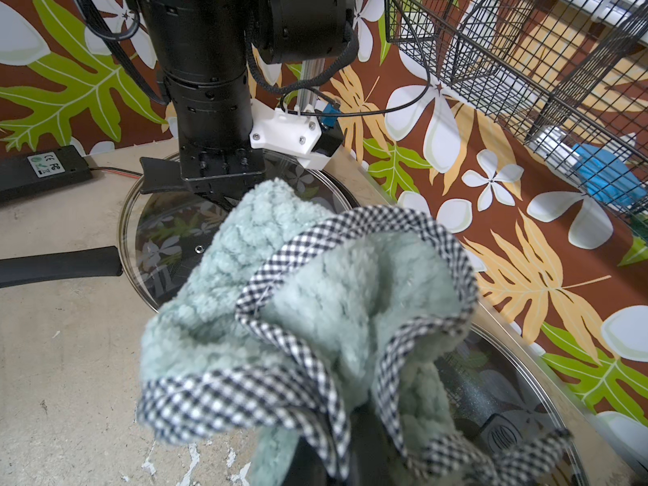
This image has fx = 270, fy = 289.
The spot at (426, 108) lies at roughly 502 mm from the camera.
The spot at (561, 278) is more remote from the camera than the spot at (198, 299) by 337 mm.
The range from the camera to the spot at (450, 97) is 462 mm.
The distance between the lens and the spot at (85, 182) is 457 mm.
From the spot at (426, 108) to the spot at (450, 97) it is 48 mm.
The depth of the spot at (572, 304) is 422 mm.
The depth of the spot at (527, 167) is 406 mm.
